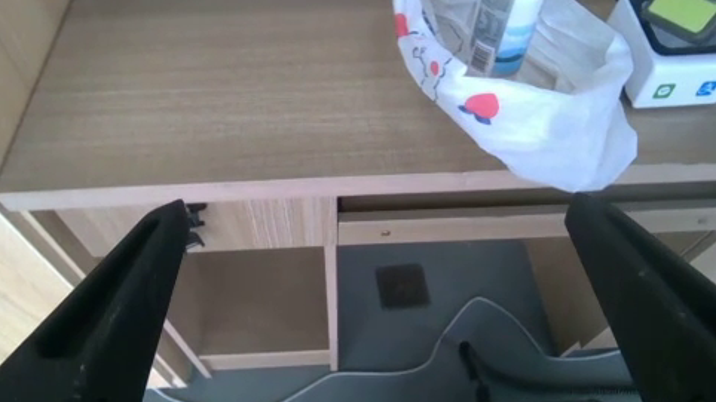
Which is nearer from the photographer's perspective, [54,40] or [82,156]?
[82,156]

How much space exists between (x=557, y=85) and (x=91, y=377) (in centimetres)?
52.4

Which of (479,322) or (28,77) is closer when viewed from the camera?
(28,77)

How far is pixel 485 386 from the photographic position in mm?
996

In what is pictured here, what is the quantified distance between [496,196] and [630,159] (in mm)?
133

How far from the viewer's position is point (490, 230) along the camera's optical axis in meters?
0.569

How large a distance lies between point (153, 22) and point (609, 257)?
0.583 metres

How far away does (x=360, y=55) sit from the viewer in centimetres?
54.9

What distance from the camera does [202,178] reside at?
0.436 metres

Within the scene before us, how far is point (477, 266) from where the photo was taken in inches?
45.89

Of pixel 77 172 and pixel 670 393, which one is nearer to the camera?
pixel 670 393

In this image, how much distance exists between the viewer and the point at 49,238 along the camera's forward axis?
1.641 feet

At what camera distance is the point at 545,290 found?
1093mm

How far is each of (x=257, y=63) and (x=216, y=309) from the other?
1.894 ft

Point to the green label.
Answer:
(694, 2)

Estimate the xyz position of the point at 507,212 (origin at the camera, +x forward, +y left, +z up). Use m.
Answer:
(0.548, -0.161, -0.015)

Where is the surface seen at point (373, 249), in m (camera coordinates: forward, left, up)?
(1.180, -0.036, -0.120)

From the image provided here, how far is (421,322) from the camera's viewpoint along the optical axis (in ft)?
3.531
